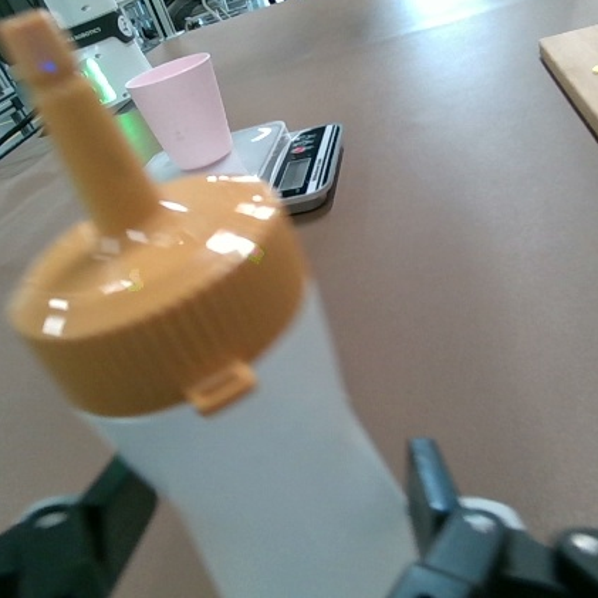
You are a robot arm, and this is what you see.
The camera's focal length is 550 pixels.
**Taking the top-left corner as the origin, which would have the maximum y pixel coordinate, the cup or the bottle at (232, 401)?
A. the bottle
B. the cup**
A

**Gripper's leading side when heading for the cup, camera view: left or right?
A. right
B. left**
B

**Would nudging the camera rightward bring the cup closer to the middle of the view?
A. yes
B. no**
B

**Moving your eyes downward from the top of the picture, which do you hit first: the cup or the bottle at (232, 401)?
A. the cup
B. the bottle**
A

